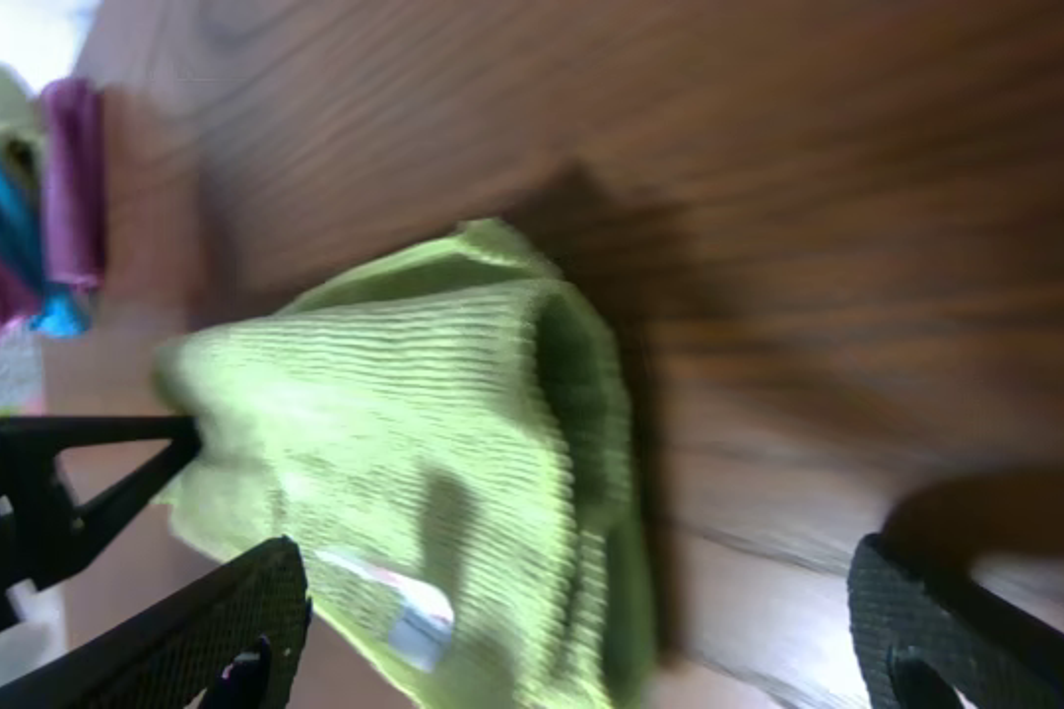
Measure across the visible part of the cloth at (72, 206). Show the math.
Physical size ≈ 14.5 cm
Opposite edges: (70, 79), (74, 286)
Apparent size = √((74 - 70)² + (286 - 79)²) = 207 px
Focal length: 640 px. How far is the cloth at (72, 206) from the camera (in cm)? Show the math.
Distance = focal length × physical size / apparent size = 640 × 14.5 / 207 = 44.8 cm
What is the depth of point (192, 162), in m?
0.310
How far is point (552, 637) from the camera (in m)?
0.123
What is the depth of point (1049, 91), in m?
0.075
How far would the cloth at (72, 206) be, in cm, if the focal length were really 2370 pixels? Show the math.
Distance = focal length × physical size / apparent size = 2370 × 14.5 / 207 = 166.0 cm
